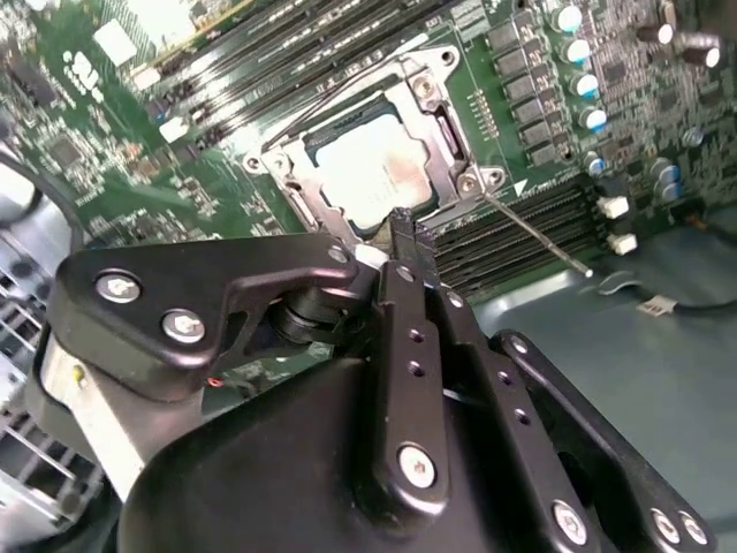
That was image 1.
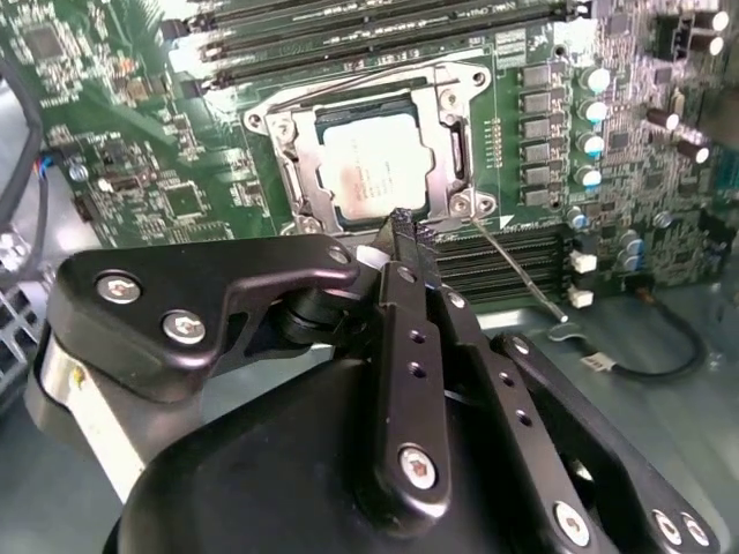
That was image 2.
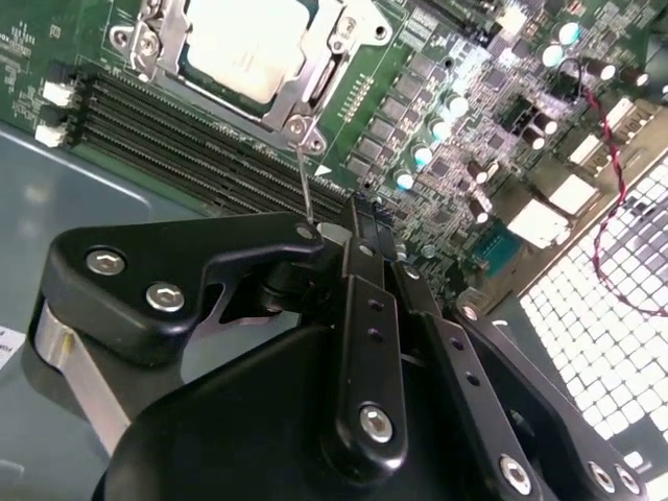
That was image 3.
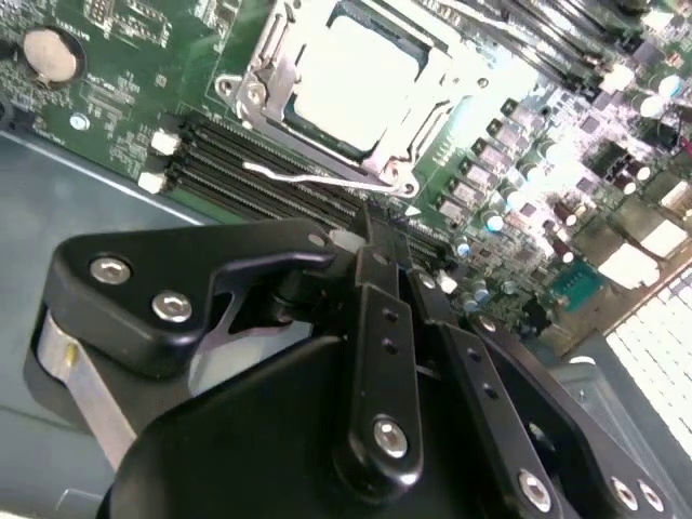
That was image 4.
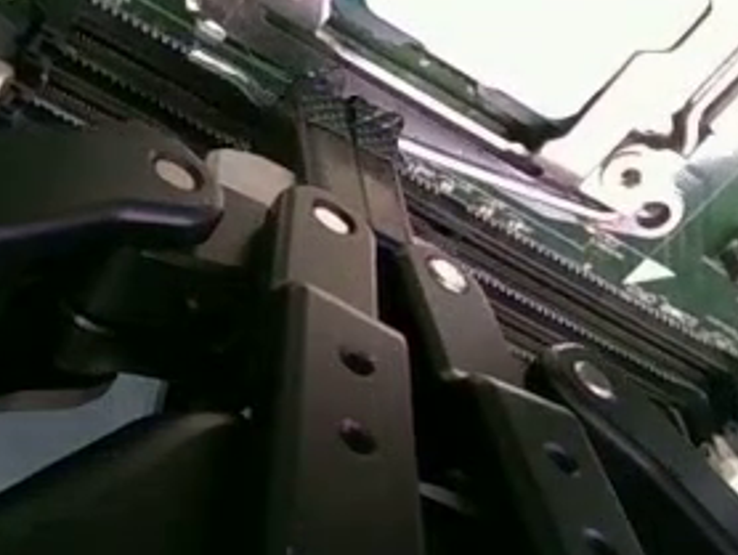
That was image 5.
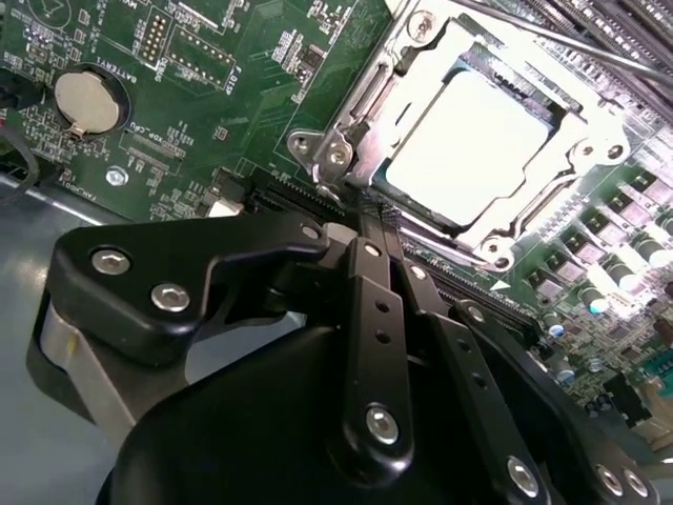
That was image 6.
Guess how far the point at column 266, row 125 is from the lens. Close to 0.142 meters.
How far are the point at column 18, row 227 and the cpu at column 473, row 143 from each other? About 0.155 meters, straight-line.
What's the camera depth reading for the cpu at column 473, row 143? Depth: 0.135 meters.
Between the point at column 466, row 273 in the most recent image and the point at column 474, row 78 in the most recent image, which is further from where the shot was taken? The point at column 466, row 273 in the most recent image, it's more distant.
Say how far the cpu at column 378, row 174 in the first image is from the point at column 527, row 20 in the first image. ~0.082 meters
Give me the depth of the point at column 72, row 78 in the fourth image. Estimated at 0.177 meters.
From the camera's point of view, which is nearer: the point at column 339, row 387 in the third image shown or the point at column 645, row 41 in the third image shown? The point at column 339, row 387 in the third image shown is closest.
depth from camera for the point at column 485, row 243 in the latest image Depth: 0.158 meters.
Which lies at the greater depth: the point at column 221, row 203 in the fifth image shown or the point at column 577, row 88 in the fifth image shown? The point at column 577, row 88 in the fifth image shown is farther.
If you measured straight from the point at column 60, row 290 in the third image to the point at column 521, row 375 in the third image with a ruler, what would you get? Just about 0.098 meters.
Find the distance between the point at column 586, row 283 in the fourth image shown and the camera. That's 0.226 meters.
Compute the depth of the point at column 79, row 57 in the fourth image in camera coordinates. I'd estimate 0.173 meters.
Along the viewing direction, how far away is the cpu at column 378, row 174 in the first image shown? Maybe 0.199 meters.
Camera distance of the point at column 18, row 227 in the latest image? The depth is 0.139 meters.
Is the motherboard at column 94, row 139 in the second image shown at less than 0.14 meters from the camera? no
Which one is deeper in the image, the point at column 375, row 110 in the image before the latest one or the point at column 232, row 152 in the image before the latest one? That's the point at column 375, row 110 in the image before the latest one.
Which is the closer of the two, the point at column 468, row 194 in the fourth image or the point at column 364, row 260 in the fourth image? The point at column 364, row 260 in the fourth image, it seems.
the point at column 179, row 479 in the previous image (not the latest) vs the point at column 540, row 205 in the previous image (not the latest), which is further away I'd go with the point at column 540, row 205 in the previous image (not the latest).
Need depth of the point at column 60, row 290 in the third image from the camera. 0.068 meters or so.
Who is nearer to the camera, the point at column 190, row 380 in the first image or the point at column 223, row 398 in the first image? The nearer one is the point at column 190, row 380 in the first image.
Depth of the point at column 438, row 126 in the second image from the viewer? Looks like 0.187 meters.
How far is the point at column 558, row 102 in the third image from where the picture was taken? Roughly 0.183 meters.
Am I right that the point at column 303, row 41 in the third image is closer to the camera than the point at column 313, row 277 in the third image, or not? no
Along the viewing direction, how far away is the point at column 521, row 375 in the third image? Close to 0.098 meters.
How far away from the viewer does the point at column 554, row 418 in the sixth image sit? 0.089 meters from the camera.
